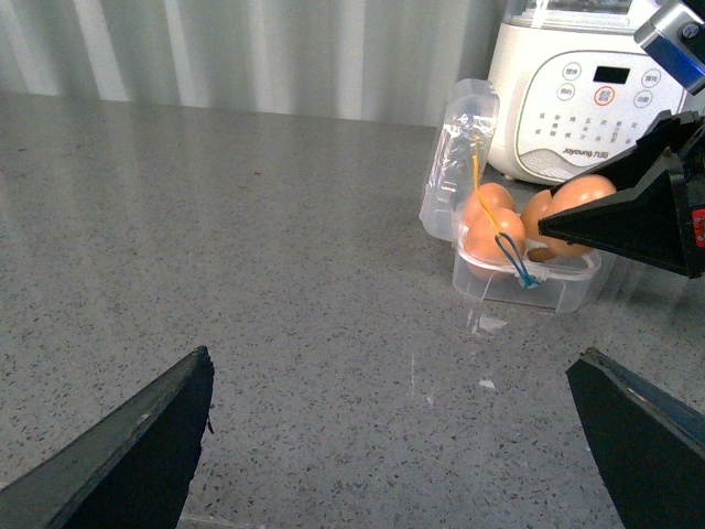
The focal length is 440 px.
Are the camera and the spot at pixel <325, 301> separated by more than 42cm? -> nope
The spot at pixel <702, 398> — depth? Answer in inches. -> ~10.0in
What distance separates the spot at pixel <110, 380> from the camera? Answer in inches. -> ~9.6in
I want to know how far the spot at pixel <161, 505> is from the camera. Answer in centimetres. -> ~7.9cm
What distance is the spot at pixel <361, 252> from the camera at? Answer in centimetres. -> ~37.5cm
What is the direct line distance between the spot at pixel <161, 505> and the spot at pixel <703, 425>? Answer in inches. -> ~3.7in
